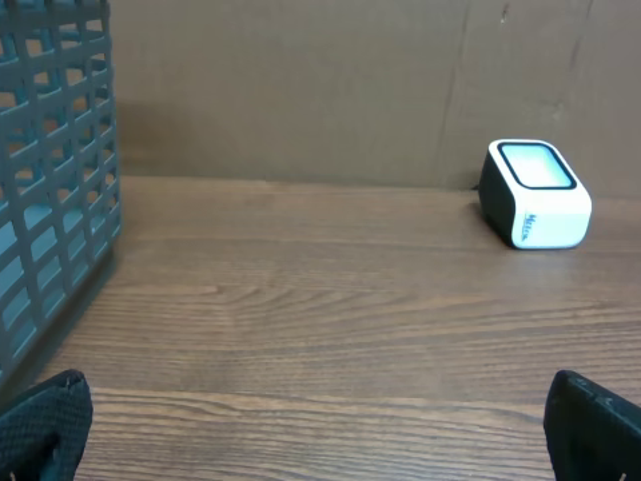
* **excess range of the point at (138,167) relative to the point at (278,293) (centimetres):** 23
* **the point at (449,314) observed depth (centimetres):** 39
* **range to the point at (132,68) (centimetres):** 56
* **true distance the point at (278,293) to the point at (138,167) (centimetres):** 36
* **sensor-to-point at (625,338) distance (centimetres):** 37
* **depth of the point at (83,114) (centimetres):** 30
* **the point at (562,19) z distance from camera (centimetres):** 53
